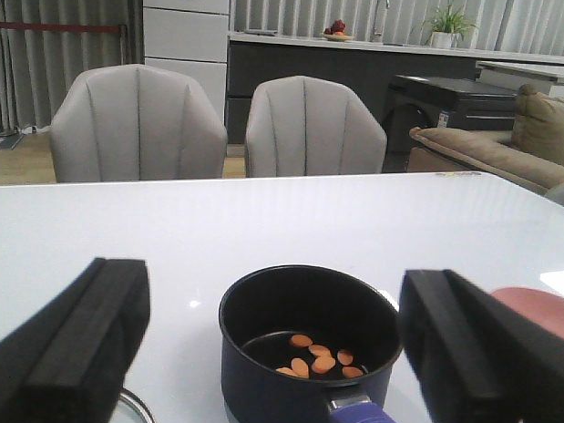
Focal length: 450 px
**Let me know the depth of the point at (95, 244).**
Its depth is about 66.8 cm.

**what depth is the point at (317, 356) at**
Looks like 48.6 cm.

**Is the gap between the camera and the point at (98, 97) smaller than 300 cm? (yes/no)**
yes

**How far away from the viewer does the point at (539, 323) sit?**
Estimated at 54.2 cm.

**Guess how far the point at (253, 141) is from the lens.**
About 129.4 cm from the camera.

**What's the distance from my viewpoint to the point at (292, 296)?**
50.2 cm.

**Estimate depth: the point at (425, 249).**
About 75.3 cm.

